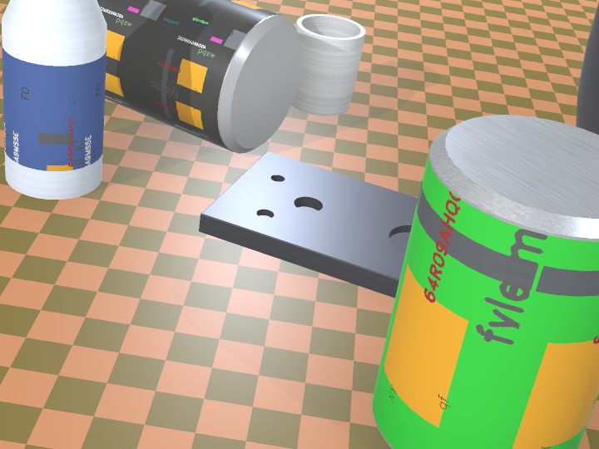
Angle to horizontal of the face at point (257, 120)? 90 deg.
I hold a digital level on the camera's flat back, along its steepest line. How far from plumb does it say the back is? 31 deg.
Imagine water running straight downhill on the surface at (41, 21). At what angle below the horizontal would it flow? 67 deg.
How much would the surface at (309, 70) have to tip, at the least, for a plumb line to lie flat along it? 2 deg.
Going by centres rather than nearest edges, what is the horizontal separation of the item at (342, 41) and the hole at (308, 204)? 14cm.
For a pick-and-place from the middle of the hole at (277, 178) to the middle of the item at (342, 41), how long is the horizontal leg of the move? 12cm.
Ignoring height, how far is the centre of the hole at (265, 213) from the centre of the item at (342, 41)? 16cm.
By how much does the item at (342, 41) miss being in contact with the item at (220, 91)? 2cm.
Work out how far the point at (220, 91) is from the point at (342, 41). 10cm.
